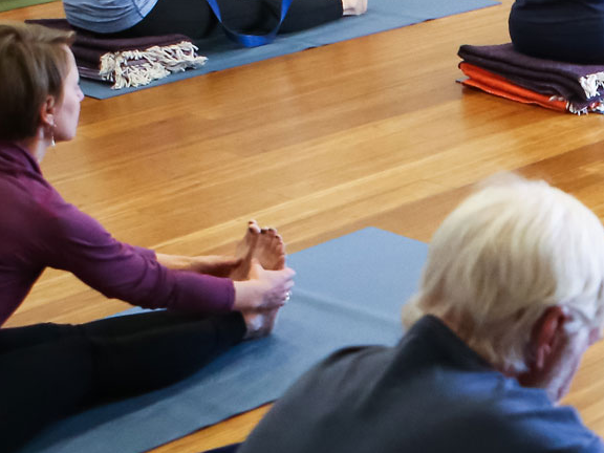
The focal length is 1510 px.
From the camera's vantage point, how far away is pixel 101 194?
155 inches

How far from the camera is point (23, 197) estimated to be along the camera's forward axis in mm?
2455

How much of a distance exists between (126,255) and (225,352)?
1.46 ft

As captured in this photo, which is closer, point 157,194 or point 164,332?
point 164,332

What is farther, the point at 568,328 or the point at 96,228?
the point at 96,228

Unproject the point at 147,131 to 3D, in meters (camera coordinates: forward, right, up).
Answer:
(4.46, -0.45, 0.28)

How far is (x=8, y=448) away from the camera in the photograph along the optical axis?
264 centimetres

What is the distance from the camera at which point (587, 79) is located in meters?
4.23

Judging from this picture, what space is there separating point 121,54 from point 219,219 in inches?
56.2

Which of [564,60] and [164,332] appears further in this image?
[564,60]

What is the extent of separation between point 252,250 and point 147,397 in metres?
0.35

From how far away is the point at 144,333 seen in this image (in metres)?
2.82

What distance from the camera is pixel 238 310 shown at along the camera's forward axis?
2.89 meters

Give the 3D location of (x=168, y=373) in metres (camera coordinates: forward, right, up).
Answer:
(2.84, -0.24, -0.27)

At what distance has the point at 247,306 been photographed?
2.88 m

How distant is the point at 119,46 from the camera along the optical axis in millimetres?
4967

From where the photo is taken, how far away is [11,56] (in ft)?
7.96

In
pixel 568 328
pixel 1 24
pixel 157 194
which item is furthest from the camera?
pixel 157 194

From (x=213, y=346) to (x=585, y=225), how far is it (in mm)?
1567

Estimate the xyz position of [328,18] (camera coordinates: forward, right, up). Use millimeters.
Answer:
(5538, 99, 762)

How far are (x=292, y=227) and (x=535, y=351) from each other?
7.25 ft

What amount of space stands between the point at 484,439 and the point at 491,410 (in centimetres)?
3

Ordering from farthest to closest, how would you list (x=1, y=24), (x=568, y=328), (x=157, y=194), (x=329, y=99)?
(x=329, y=99) > (x=157, y=194) > (x=1, y=24) > (x=568, y=328)
